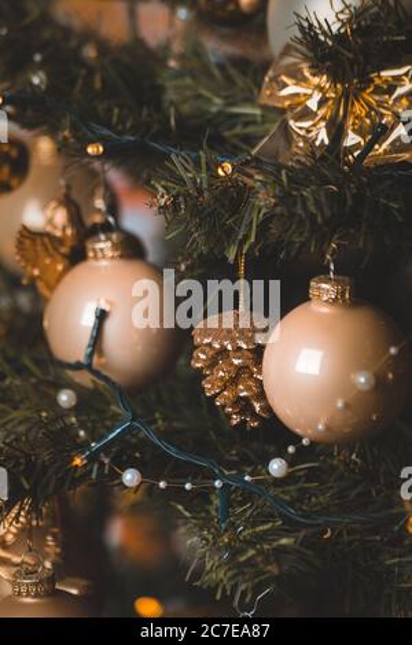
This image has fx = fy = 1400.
How long is the gold textured ornament cap at (x=114, y=246) in cm?
=> 2.6
8 centimeters: is the round christmas ornament at (x=124, y=320) wider than that? (yes/no)
=> no
How long would the gold glitter pinecone ornament at (x=232, y=368) be if I held it up to a ruler in cm?
=> 4.9
The string light at (x=183, y=454) is how far from the round christmas ornament at (x=124, y=320) in cm?
=> 8.0
Could you tell me how far apart the gold textured ornament cap at (x=114, y=246) and the ornament hanging loop at (x=242, y=279) really are in cm?
=> 8.7
For this image, determine the depth of the gold textured ornament cap at (x=114, y=246). Measure in cm.
=> 64.8
